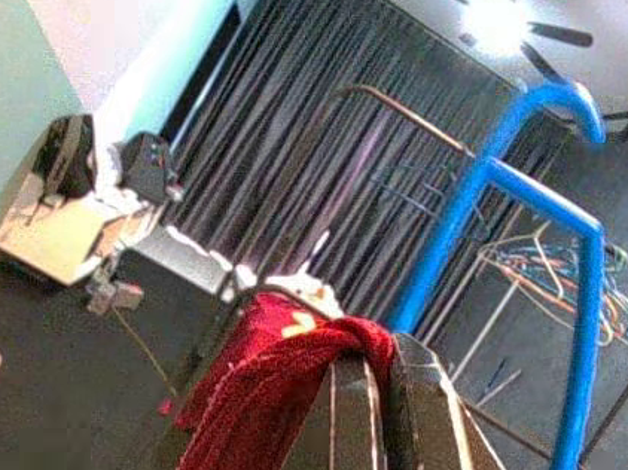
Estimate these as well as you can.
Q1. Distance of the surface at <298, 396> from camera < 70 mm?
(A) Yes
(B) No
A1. B

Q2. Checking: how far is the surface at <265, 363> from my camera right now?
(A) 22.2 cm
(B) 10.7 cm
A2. B

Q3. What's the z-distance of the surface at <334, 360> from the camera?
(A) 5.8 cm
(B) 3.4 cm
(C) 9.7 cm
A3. C

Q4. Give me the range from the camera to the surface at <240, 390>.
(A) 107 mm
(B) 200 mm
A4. A

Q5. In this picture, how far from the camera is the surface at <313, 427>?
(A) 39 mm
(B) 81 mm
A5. B

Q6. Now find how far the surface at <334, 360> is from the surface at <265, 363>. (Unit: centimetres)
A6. 1.5 cm

